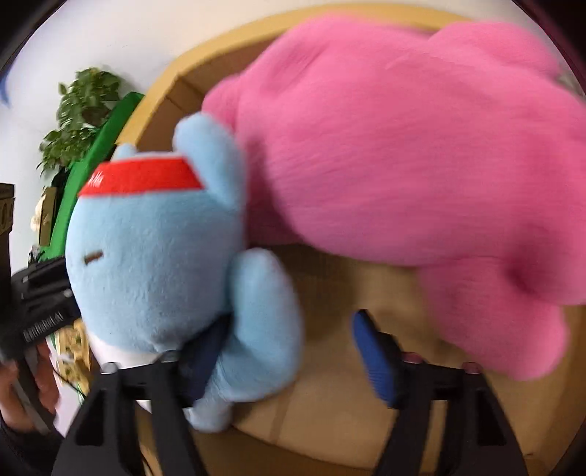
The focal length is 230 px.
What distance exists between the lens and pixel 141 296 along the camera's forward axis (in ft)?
0.239

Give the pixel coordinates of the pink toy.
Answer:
(403, 147)

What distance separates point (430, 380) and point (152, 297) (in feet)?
0.357

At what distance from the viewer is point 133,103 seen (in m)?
0.653

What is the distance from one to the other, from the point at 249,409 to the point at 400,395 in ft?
0.506

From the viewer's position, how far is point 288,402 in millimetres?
151

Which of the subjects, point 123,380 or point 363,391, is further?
point 363,391

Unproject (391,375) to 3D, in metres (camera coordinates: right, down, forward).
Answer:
(0.036, 0.044, 0.067)

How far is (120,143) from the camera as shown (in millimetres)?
406

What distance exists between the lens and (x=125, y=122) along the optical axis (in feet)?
2.183

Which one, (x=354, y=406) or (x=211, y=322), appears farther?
(x=354, y=406)

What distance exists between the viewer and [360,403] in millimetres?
130

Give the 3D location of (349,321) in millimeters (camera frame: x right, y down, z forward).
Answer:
(40, 49, 150)

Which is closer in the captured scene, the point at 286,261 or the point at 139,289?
the point at 139,289

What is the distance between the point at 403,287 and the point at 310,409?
0.377 feet

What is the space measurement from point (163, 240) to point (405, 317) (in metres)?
0.147

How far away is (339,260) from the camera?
16.3 centimetres

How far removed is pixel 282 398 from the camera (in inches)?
6.04
